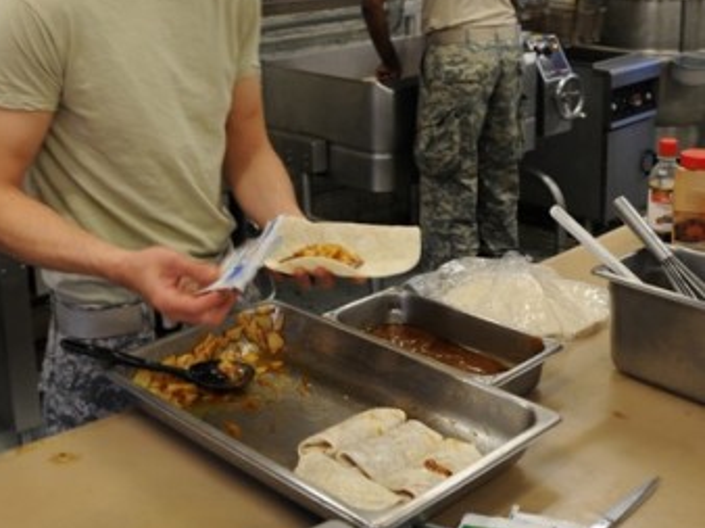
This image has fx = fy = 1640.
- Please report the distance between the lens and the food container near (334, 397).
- 7.3 feet
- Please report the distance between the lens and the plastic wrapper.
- 8.1 feet
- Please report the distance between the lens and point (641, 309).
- 7.4 feet
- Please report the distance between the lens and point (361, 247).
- 7.8 feet
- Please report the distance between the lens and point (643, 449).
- 6.9 feet
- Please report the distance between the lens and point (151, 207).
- 7.9 feet
